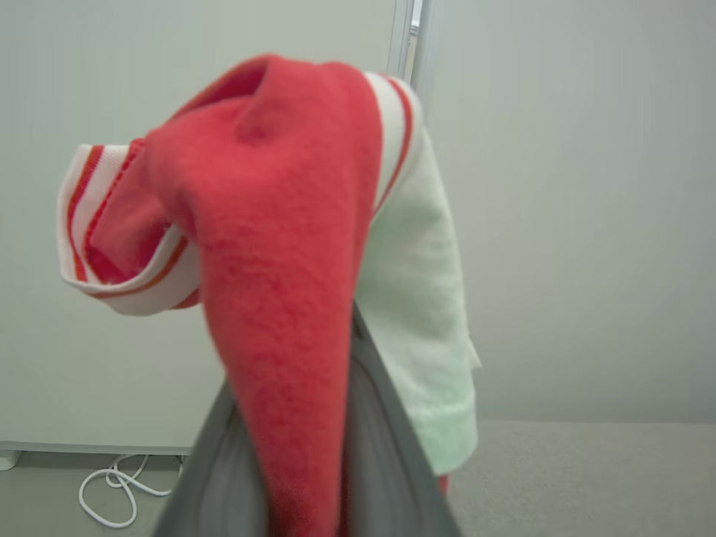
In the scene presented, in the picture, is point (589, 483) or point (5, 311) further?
point (5, 311)

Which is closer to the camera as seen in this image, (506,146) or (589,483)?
(589,483)

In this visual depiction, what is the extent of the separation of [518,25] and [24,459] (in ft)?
4.117

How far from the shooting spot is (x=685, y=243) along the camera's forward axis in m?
0.802

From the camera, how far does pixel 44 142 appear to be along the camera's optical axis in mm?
503

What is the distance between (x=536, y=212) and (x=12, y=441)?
1.099 meters

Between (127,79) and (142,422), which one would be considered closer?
(127,79)

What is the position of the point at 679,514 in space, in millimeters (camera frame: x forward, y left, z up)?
(358, -302, -232)

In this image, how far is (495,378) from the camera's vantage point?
31.57 inches

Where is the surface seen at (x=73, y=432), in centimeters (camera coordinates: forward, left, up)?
(63.5, 55.2, -32.1)

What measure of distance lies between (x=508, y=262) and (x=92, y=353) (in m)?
0.793

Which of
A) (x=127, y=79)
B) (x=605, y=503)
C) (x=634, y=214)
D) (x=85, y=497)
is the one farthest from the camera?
(x=634, y=214)

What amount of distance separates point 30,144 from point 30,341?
1.134ft

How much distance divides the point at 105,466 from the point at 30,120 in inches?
26.91

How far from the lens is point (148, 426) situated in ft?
2.185

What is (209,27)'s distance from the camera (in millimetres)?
515

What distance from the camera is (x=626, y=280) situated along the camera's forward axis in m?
0.797

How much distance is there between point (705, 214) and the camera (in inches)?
31.17

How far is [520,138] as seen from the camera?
26.22 inches

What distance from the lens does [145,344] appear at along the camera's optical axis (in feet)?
2.040

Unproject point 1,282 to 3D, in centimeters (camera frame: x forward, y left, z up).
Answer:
(53.8, 60.8, -2.4)

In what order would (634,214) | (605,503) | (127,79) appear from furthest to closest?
(634,214)
(127,79)
(605,503)

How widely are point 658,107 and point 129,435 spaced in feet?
3.852
